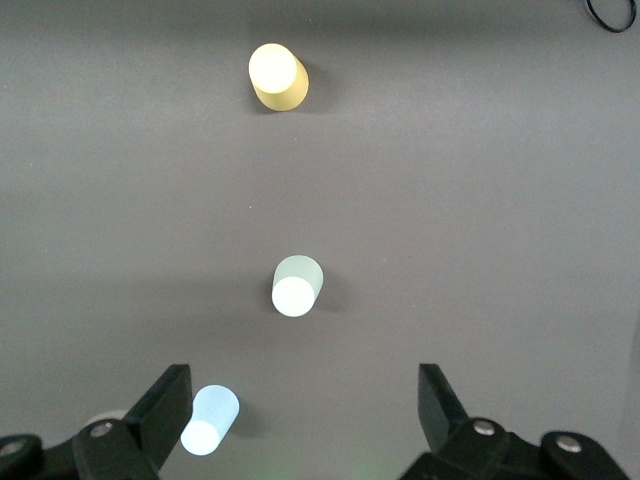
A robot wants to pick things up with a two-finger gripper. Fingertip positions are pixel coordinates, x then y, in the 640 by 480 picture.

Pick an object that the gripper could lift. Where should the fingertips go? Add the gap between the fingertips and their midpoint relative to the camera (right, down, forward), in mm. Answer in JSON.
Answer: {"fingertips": [[268, 278], [322, 293]], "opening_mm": 79, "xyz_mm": [-37, 62, 539]}

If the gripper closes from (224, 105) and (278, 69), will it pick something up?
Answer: No

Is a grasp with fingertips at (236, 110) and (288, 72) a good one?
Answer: No

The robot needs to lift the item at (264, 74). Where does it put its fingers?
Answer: [[251, 97], [305, 60]]

